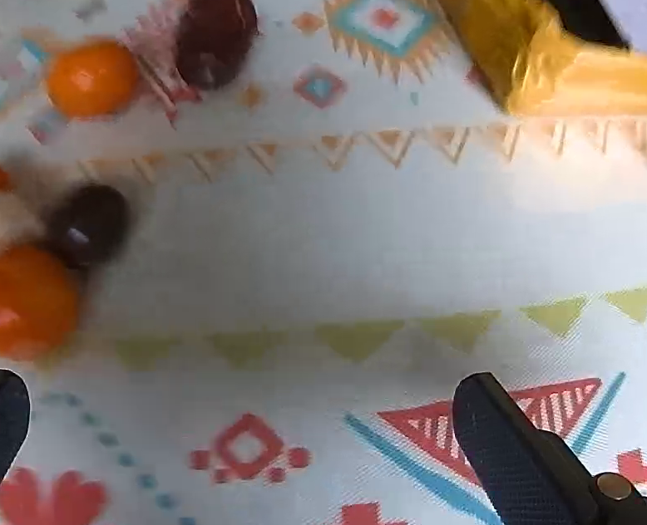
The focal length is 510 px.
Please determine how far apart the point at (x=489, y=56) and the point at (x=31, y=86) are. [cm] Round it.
Roughly 20 centimeters in a straight line.

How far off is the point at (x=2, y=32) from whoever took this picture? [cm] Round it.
About 23 centimeters from the camera.

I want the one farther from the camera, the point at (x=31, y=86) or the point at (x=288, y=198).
The point at (x=31, y=86) is the more distant one.

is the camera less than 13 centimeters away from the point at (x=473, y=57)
No.

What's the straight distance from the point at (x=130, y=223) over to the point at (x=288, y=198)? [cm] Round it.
About 5 centimeters, straight-line.

